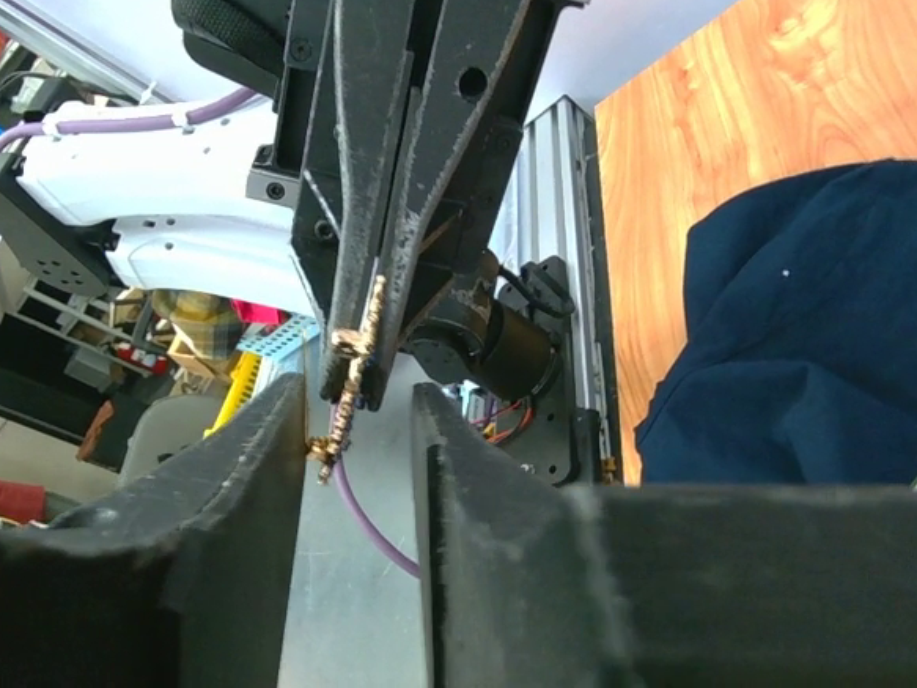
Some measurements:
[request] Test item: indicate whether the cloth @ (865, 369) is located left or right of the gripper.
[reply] Right
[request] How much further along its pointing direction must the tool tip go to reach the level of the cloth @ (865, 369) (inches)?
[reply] 4.1 inches
